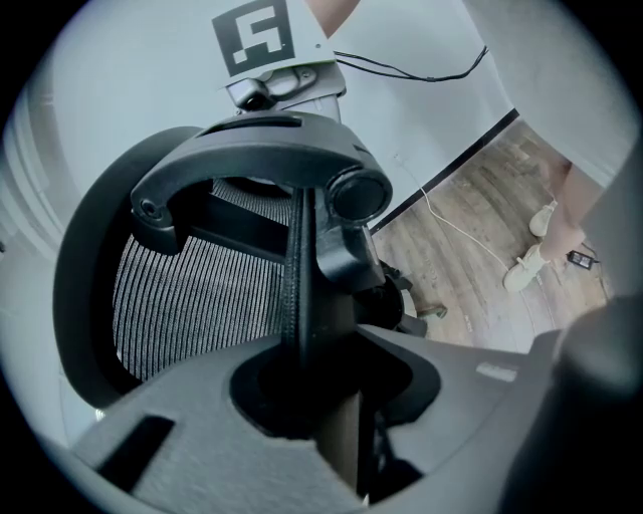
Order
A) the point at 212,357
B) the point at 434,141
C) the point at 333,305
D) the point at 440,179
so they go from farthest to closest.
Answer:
the point at 440,179
the point at 434,141
the point at 333,305
the point at 212,357

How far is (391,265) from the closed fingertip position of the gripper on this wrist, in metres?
1.14

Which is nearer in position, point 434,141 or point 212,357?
point 212,357

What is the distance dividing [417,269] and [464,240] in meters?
0.35

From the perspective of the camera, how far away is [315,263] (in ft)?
0.28

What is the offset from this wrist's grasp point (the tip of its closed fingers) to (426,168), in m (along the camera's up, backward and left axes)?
(0.621, -0.674, -0.656)

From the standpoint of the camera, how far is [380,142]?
2.200 feet

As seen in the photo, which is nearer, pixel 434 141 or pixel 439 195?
pixel 434 141

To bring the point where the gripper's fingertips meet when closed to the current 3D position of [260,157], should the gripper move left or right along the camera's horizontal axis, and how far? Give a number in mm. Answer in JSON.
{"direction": "left", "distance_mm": 34}

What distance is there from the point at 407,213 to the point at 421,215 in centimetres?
12.5

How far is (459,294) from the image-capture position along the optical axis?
0.67m

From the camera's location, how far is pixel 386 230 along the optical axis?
1.23 metres

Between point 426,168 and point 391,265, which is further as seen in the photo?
point 391,265

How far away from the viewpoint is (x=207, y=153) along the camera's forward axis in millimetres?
49

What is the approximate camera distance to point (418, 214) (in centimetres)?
99.6

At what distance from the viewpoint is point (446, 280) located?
0.76 m

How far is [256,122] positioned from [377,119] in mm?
846

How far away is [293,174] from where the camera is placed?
61 mm

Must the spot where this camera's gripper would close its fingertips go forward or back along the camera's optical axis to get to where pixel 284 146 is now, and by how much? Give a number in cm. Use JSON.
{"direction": "back", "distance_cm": 5.7}

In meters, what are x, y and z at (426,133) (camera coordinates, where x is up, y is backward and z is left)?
(0.684, -0.603, -0.571)

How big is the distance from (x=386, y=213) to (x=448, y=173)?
1.808 ft

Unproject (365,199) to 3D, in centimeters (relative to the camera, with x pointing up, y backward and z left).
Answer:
(2.7, -6.9, -2.0)

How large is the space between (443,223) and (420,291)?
47.6 cm

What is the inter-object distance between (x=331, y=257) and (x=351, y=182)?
39mm

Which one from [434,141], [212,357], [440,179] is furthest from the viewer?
[440,179]

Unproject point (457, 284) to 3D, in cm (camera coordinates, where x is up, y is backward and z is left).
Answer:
(-16.3, -69.4, -76.9)

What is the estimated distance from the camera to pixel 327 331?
3.15 inches
